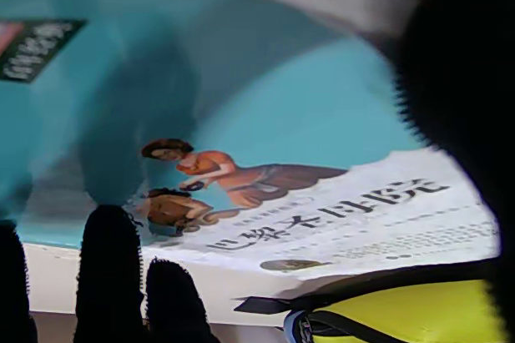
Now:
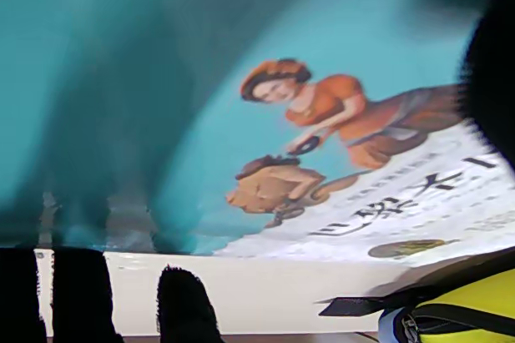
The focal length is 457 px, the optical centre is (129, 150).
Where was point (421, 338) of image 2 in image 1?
[313, 338]
